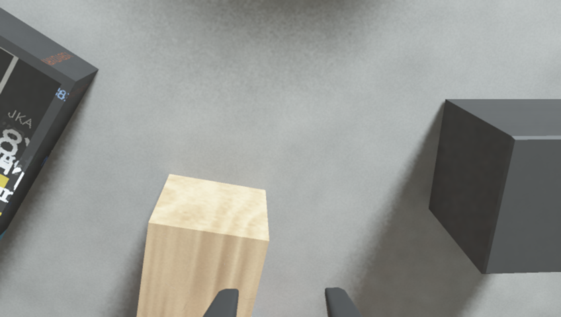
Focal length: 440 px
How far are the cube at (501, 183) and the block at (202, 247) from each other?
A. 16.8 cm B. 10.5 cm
B

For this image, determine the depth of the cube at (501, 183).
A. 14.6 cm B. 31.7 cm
A

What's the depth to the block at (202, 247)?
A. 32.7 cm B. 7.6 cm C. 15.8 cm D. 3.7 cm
C

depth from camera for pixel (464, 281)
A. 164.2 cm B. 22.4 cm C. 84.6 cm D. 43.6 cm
B

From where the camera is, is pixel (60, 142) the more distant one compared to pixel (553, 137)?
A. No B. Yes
B

